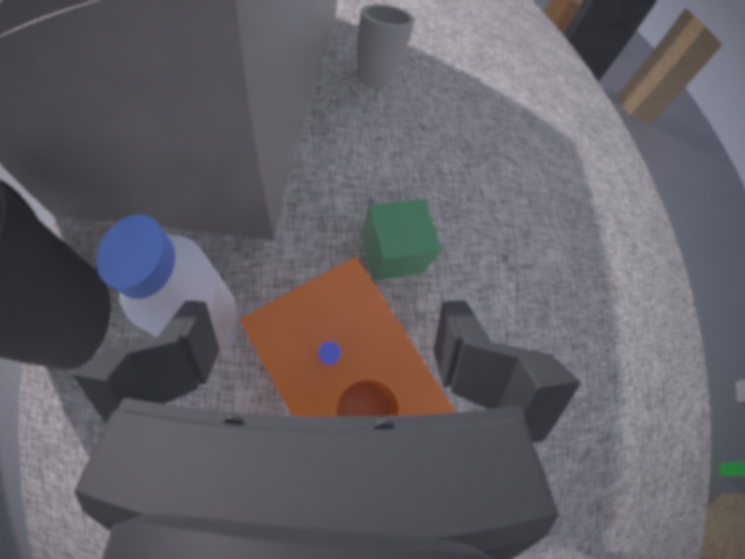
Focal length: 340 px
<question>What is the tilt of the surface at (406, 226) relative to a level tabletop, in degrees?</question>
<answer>0</answer>
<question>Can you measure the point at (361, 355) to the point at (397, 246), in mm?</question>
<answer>70</answer>
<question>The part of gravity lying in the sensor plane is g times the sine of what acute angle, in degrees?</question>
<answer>23</answer>
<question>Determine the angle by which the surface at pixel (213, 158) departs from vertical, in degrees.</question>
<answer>0</answer>
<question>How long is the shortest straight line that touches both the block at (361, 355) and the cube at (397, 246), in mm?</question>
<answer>16</answer>
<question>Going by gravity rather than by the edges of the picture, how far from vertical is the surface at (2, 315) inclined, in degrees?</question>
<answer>1</answer>
